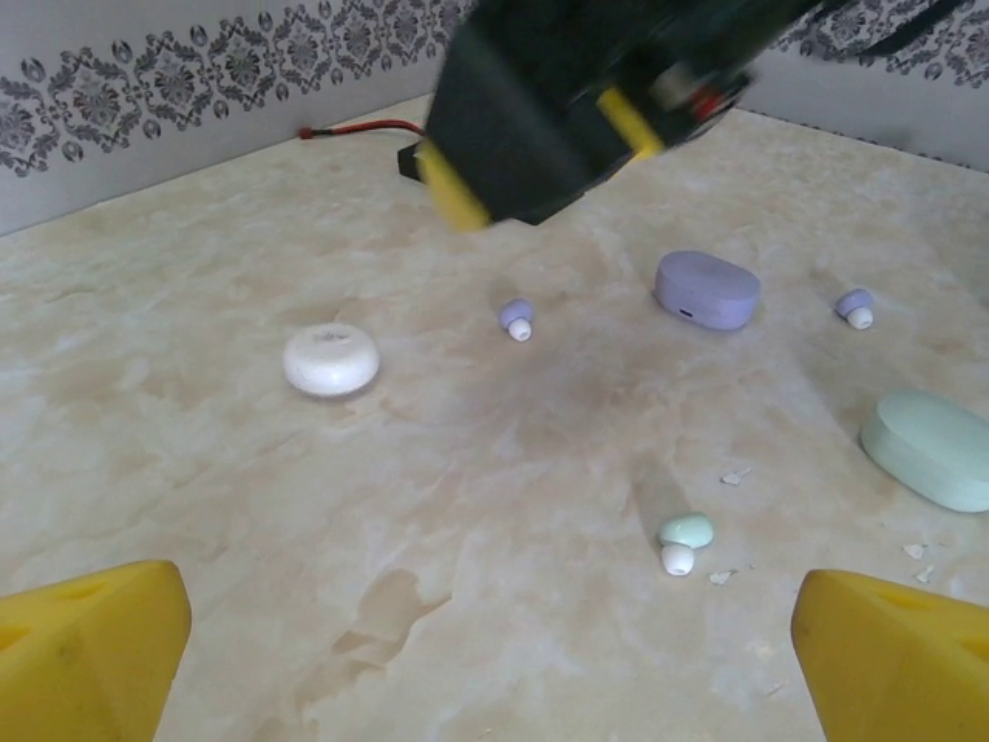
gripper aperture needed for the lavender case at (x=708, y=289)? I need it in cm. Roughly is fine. 6 centimeters
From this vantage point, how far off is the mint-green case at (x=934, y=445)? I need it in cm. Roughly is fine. 25 centimeters
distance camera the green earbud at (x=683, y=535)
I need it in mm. 237 millimeters
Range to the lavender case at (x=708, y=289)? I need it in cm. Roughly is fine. 34 centimeters
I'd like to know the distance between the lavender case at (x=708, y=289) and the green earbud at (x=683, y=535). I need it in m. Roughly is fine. 0.16 meters
